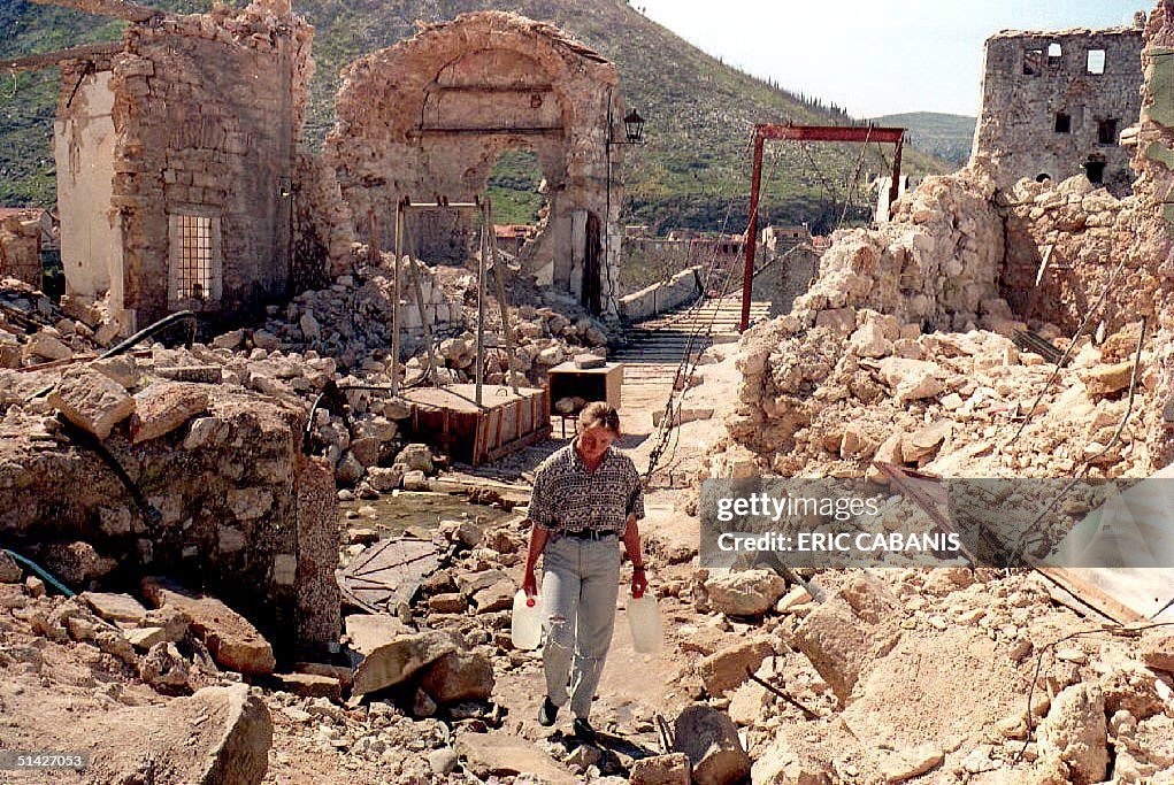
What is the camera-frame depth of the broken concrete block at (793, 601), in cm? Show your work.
Opposite edges: (777, 613), (803, 588)
Real size parallel to the image plane ≈ 19.4 cm
Size in the image = √((803 − 777)² + (613 − 588)²) = 36 px
Focal length ≈ 1120 px
Depth = focal length × real size ÷ size in the image = 1120 × 19.4 ÷ 36 = 603.6 cm
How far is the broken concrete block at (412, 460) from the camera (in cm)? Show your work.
Opposite edges: (395, 458), (433, 458)
Real size parallel to the image plane ≈ 37.1 cm
Size in the image = 433 − 395 = 38 px
Depth = focal length × real size ÷ size in the image = 1120 × 37.1 ÷ 38 = 1093.5 cm
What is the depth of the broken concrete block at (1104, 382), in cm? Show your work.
Opposite edges: (1081, 380), (1132, 374)
Real size parallel to the image plane ≈ 27.6 cm
Size in the image = √((1132 − 1081)² + (380 − 374)²) = 51 px
Depth = focal length × real size ÷ size in the image = 1120 × 27.6 ÷ 51 = 606.1 cm
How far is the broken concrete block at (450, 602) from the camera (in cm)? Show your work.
Opposite edges: (427, 604), (467, 603)
Real size parallel to the image plane ≈ 25.6 cm
Size in the image = √((467 − 427)² + (604 − 603)²) = 40 px
Depth = focal length × real size ÷ size in the image = 1120 × 25.6 ÷ 40 = 716.8 cm
